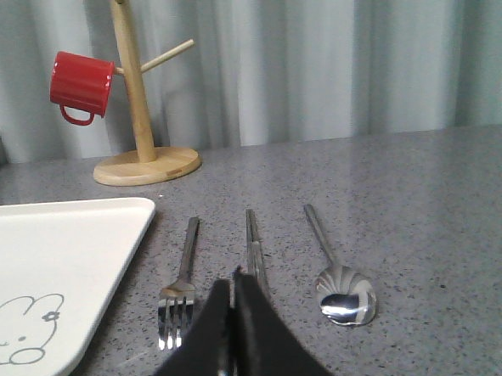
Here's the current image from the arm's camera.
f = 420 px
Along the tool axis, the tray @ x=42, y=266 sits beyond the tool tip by 21.1 cm.
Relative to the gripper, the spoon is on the right.
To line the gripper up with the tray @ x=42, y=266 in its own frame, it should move 16.0 cm to the left and 11.1 cm down.
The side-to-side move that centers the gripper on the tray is 16.0 cm to the left.
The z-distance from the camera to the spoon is 27.0 cm.
